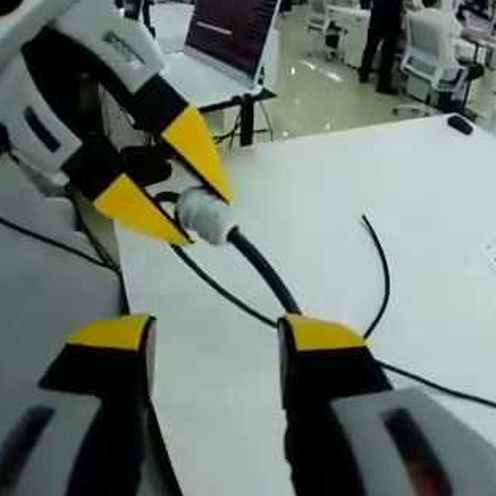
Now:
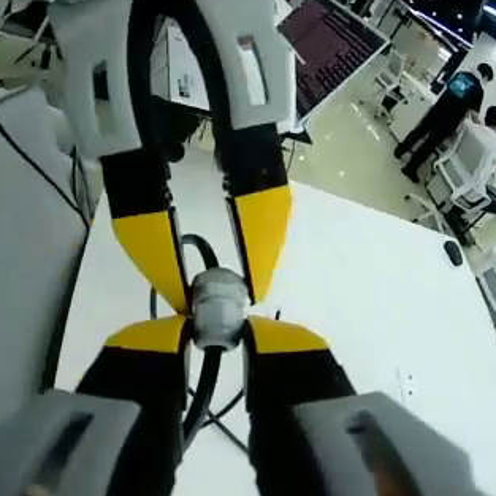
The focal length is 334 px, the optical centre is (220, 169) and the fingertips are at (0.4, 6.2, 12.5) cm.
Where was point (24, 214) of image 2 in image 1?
[49, 282]
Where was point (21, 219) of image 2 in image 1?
[48, 287]
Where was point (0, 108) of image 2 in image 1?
out of view
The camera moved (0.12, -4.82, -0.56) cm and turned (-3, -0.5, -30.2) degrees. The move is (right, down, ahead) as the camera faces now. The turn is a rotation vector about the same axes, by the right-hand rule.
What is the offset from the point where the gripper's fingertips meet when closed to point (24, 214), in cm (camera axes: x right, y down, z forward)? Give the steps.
In image 1: (49, 282)
Lens distortion: too large to triangulate
Estimated depth ≈ 29.4 cm
Right of the camera ≈ -19.8 cm
Down from the camera ≈ 4.5 cm
Offset = (right, down, depth) - fingertips = (-19.8, 4.5, 29.4) - (0.4, 6.2, 12.5) = (-20.2, -1.7, 16.9) cm
Would the fingertips close on that exact spot? no
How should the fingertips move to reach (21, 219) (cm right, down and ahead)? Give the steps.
In image 1: (48, 287)
Lens distortion: too large to triangulate
Estimated depth ≈ 28.8 cm
Right of the camera ≈ -19.8 cm
Down from the camera ≈ 4.9 cm
Offset = (right, down, depth) - fingertips = (-19.8, 4.9, 28.8) - (0.4, 6.2, 12.5) = (-20.2, -1.3, 16.3) cm
Would the fingertips close on that exact spot? no
